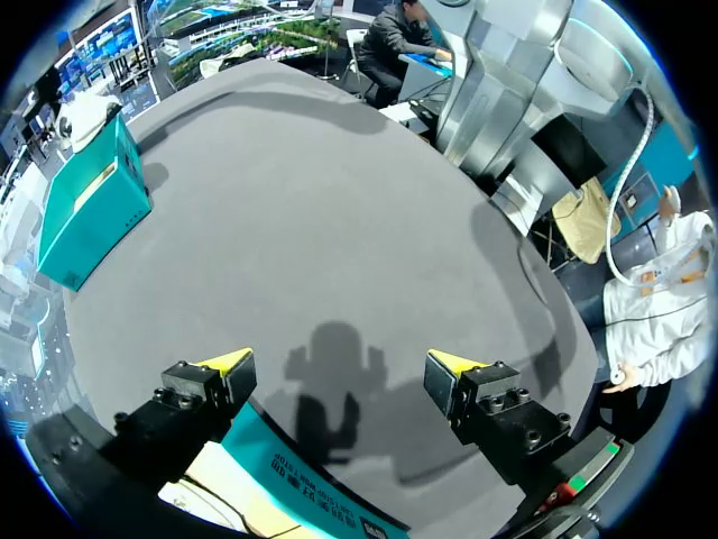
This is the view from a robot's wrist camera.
[INFO] the surface at (x=254, y=312) distance to camera: 32cm
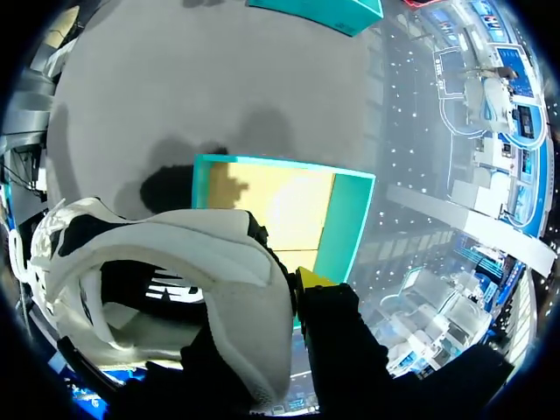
[INFO] the surface at (x=297, y=94) distance to camera: 36cm
